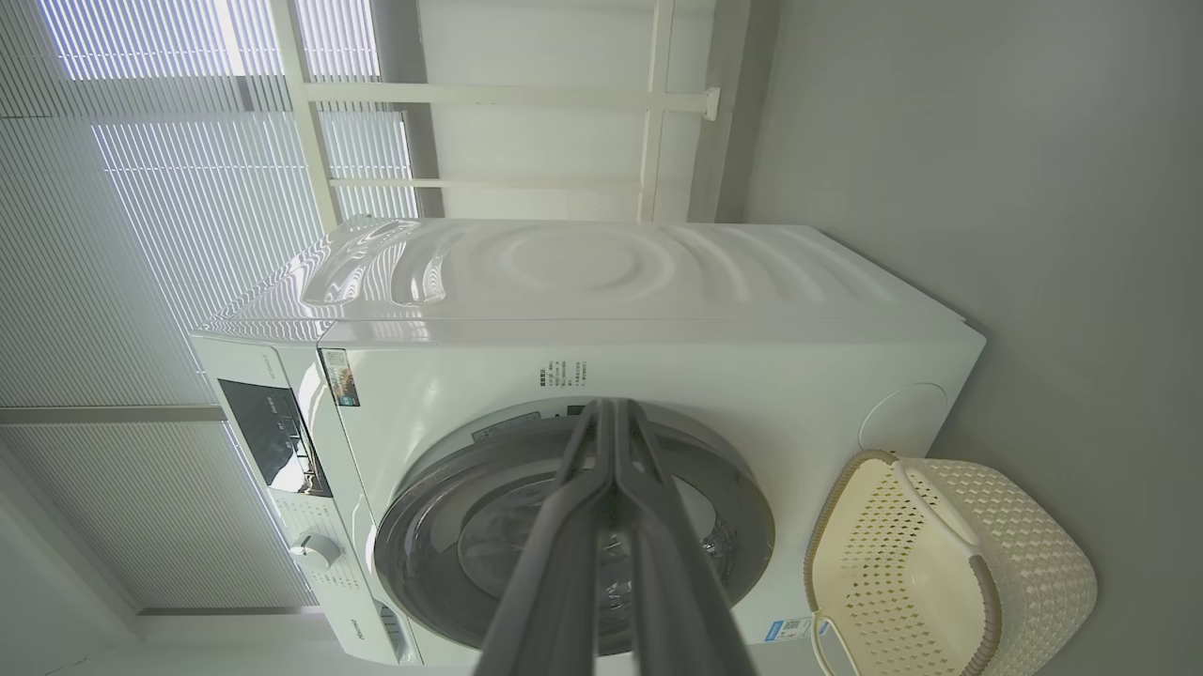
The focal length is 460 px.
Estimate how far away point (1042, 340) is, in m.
0.457
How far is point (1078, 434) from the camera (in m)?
0.422
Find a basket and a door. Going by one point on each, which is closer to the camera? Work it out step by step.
Basket: at (940, 572), depth ≈ 59.3 cm
Door: at (734, 498), depth ≈ 51.4 cm
Comparison: 51.4 < 59.3
Closer to the camera: door
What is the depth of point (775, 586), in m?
0.701
